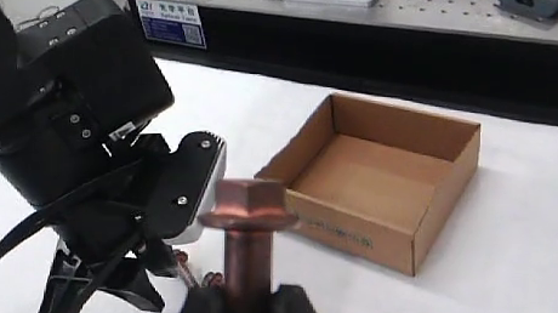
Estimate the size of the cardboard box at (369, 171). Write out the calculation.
Physical span ≈ 16.0 cm
Edges: (288, 142), (455, 203)
Span in pixels = √((455 - 288)² + (203 - 142)²) = 178 px
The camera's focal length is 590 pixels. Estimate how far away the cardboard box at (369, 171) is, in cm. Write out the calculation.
Distance = focal length × physical span / span in pixels = 590 × 16.0 / 178 = 53.0 cm
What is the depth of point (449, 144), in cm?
55.7
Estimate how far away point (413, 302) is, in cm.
45.7
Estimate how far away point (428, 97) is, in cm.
69.1
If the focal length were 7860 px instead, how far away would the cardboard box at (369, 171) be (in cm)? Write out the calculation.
Distance = focal length × physical span / span in pixels = 7860 × 16.0 / 178 = 706.5 cm
